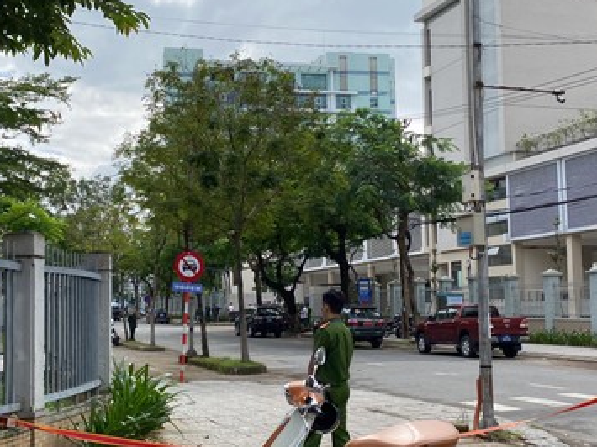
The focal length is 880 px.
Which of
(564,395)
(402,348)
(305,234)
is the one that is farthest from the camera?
(305,234)

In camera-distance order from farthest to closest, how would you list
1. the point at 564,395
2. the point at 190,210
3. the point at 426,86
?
1. the point at 426,86
2. the point at 190,210
3. the point at 564,395

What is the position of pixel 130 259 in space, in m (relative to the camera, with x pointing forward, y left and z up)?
(43.88, 8.41, -1.81)

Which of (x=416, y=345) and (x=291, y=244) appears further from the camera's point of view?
(x=291, y=244)

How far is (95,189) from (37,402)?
41874mm

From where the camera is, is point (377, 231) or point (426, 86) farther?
point (426, 86)

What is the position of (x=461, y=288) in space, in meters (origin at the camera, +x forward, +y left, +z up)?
(44.61, -8.21, -3.27)

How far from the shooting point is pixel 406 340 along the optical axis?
36.4 m

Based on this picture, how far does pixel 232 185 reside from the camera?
890 inches

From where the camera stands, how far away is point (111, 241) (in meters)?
41.2

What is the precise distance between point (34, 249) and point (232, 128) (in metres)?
14.6

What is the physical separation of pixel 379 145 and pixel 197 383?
1650 cm

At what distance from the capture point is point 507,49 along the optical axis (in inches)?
2009

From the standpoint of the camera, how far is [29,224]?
28.8 m

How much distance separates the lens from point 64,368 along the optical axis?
30.3 feet

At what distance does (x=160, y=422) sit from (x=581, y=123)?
35.0m

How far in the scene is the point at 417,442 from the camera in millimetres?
5637

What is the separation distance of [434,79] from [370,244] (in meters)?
13.3

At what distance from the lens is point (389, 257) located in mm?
61876

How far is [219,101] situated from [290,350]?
12.9 metres

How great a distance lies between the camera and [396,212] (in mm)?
34487

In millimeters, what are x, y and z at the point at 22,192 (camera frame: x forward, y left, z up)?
(27117, 8527, 961)

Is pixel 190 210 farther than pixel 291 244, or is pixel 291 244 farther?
pixel 291 244
